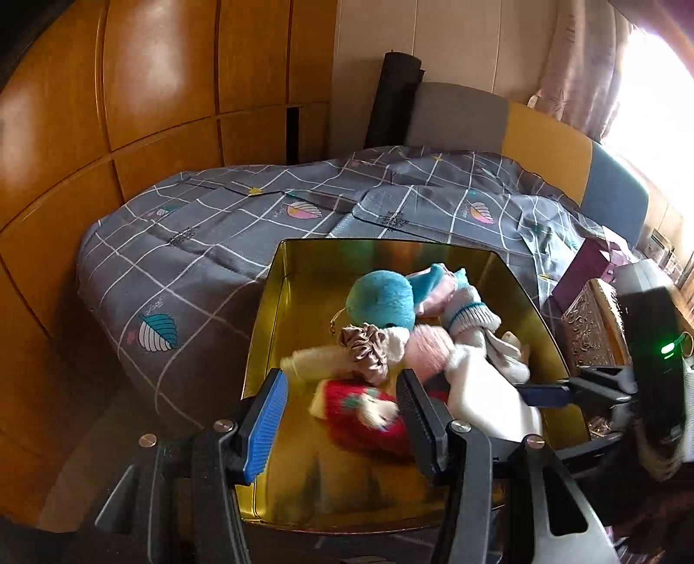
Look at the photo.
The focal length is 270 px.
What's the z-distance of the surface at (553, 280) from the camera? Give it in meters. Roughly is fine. About 0.36 m
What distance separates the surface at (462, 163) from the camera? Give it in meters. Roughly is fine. About 0.65 m
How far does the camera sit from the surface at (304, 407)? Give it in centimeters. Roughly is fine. About 21 cm
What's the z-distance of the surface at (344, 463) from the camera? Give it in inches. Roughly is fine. About 7 in
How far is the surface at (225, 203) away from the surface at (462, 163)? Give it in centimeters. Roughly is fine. About 65 cm
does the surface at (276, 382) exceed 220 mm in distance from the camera No
